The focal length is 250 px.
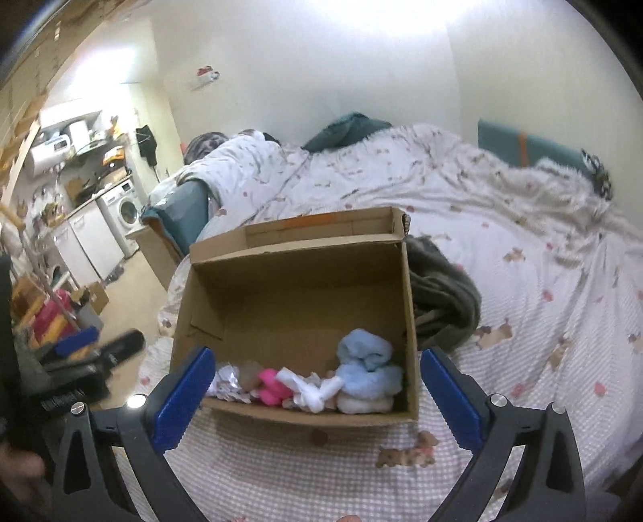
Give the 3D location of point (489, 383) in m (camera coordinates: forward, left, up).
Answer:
(0.244, -0.221, -0.137)

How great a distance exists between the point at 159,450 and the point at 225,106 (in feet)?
6.19

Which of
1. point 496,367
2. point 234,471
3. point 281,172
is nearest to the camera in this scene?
point 234,471

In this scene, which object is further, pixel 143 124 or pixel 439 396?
pixel 143 124

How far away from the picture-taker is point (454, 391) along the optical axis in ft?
0.24

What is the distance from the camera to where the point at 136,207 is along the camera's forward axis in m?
2.35

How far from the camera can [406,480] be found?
0.572 ft

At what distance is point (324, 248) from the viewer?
0.886ft

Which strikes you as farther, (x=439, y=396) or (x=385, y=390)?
(x=385, y=390)

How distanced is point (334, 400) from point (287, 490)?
0.12 meters

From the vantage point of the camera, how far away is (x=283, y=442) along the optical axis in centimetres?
25.3

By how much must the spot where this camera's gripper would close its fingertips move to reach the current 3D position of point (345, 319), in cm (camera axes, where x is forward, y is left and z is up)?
(20.3, -3.3, -1.9)

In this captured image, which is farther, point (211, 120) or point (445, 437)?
point (211, 120)

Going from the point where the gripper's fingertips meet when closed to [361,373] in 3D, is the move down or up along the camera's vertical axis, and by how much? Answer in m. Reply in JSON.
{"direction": "down", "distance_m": 0.069}

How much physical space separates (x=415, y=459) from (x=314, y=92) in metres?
1.78

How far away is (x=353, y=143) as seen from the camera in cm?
132.0

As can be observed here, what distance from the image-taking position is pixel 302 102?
132.5 cm

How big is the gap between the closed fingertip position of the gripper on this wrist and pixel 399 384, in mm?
160

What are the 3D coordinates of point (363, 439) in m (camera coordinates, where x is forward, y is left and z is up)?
(0.242, -0.052, -0.189)

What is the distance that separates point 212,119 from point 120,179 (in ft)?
5.80

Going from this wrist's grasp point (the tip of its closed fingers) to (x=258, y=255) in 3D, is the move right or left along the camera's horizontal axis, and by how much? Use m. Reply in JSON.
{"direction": "left", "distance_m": 0.074}

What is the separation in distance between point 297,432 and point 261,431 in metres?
0.05

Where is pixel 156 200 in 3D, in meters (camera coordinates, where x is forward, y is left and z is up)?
(0.735, 0.598, 0.286)

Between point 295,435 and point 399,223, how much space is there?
0.957 feet

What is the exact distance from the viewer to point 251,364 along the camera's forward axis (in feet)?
1.07

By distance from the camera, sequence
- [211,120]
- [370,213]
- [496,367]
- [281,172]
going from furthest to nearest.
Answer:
[211,120] > [281,172] > [370,213] > [496,367]

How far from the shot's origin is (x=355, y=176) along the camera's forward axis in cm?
98.7
